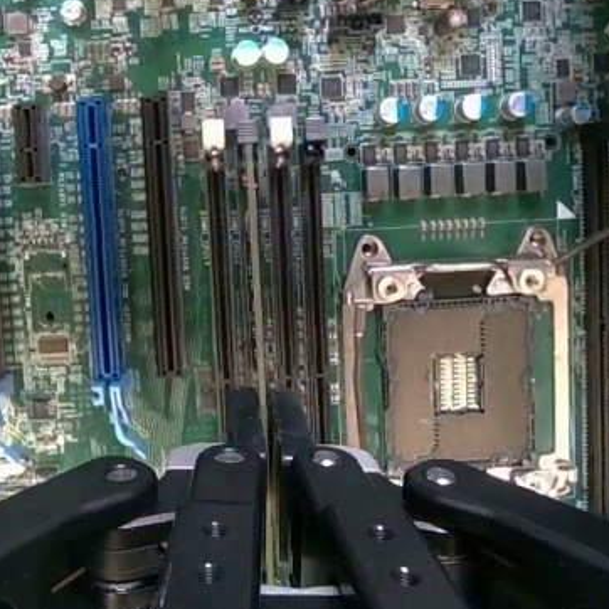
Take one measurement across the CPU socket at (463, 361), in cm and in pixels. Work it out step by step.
Real span: about 7.8 cm
Endpoints: (342, 365), (569, 358)
Span in the image = sqrt((569 - 342)^2 + (365 - 358)^2) = 227 px
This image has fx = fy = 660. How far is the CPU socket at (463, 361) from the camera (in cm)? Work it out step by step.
Distance from the camera = focal length * real span / span in the image = 660 * 7.8 / 227 = 22.7 cm
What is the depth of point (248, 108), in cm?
21.3
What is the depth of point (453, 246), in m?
0.222
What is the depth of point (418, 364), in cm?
22.3
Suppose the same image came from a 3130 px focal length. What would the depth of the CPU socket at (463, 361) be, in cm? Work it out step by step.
Distance from the camera = focal length * real span / span in the image = 3130 * 7.8 / 227 = 107.6 cm
